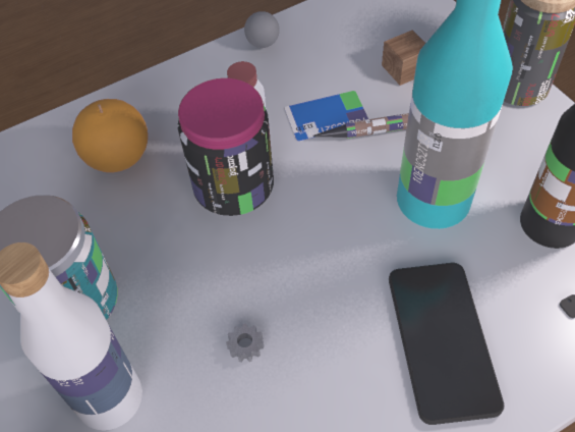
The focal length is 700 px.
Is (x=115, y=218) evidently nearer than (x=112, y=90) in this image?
Yes

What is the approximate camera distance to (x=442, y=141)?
0.600 meters

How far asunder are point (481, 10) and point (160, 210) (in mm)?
380

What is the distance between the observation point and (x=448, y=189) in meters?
0.651

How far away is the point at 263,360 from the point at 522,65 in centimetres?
40.8

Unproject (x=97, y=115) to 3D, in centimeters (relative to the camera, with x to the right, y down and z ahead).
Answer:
(-19.5, -10.2, 71.3)

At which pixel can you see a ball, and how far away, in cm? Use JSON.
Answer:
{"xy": [262, 30], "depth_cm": 83.2}

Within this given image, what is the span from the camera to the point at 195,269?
69.0 cm

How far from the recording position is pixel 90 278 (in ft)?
1.968

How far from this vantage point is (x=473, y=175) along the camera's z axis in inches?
25.47

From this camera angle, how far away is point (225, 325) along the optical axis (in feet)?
2.147

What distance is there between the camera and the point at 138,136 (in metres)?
0.727

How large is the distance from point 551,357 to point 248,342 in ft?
0.882

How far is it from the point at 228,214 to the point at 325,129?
15.6cm

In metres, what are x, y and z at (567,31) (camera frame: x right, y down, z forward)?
(0.279, -0.184, 0.707)

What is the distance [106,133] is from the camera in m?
0.707

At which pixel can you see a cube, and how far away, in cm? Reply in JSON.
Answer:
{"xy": [402, 56], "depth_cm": 79.1}

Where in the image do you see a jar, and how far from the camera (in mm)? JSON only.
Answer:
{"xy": [226, 146], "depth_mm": 633}
